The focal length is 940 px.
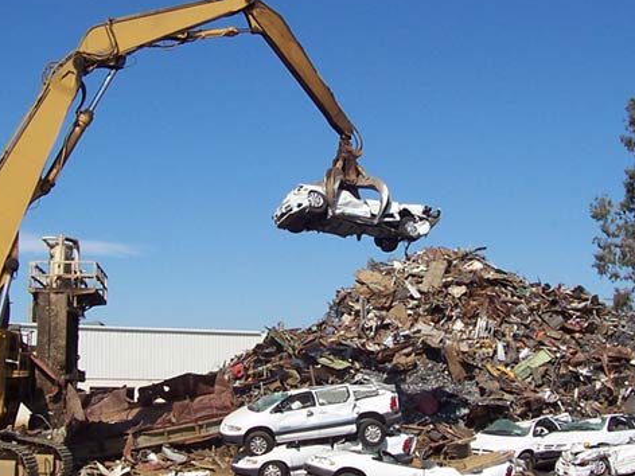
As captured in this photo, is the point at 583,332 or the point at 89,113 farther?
the point at 583,332

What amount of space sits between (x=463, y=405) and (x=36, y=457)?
38.2ft

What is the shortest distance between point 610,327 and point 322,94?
15.2m

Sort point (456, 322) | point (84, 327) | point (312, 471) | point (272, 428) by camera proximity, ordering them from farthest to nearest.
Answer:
point (84, 327), point (456, 322), point (272, 428), point (312, 471)

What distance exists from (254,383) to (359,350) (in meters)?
3.39

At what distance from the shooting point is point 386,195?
19.5 meters

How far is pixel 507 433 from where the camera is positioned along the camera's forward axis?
72.4 ft

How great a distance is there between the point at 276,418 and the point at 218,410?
3.28 metres

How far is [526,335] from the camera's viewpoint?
2905 centimetres

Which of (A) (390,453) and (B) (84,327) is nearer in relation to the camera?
(A) (390,453)

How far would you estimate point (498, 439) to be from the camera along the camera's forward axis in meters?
22.0

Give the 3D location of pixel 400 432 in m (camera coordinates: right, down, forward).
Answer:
(1.98, 4.65, 22.49)

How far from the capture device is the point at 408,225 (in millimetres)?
19682

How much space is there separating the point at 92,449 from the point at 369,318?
11478mm

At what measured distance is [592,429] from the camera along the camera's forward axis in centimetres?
2197

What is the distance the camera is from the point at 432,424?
2412 centimetres

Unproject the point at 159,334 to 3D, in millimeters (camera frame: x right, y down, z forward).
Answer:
(-7645, 4651, 45209)

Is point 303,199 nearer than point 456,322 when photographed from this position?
Yes

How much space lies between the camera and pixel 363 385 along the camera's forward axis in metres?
21.7

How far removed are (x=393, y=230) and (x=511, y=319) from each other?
11699 mm

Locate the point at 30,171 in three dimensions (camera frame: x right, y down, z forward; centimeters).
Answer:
(-568, -132, 1843)

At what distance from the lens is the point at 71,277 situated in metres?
26.2

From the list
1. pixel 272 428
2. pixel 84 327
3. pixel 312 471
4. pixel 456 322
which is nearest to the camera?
pixel 312 471
